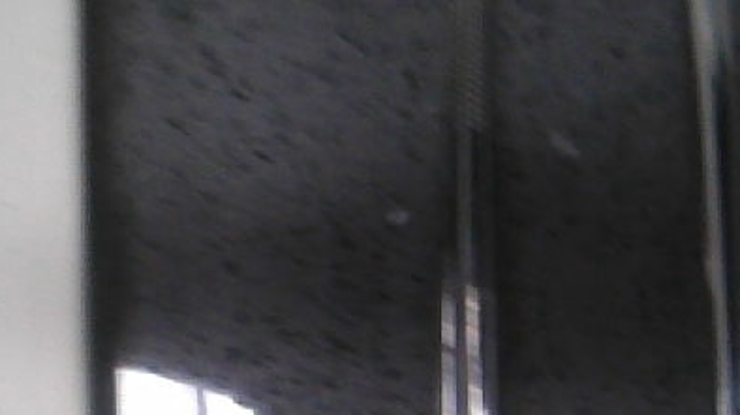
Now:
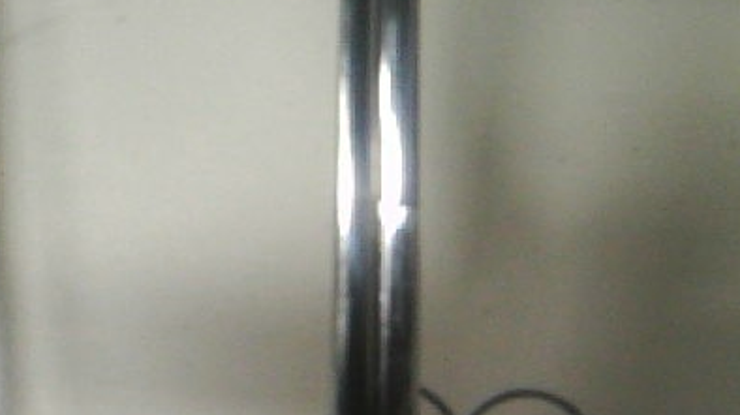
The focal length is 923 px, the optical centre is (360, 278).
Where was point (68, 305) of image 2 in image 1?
out of view
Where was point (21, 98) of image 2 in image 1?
out of view
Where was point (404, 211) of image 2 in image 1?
out of view
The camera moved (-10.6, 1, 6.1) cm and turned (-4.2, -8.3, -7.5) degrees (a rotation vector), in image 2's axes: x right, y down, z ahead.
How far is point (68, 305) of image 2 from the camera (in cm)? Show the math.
In image 1: out of view, so can't triangulate
Estimated depth ≈ 15.6 cm
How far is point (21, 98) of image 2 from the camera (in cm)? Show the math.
In image 1: out of view, so can't triangulate
Estimated depth ≈ 15.0 cm
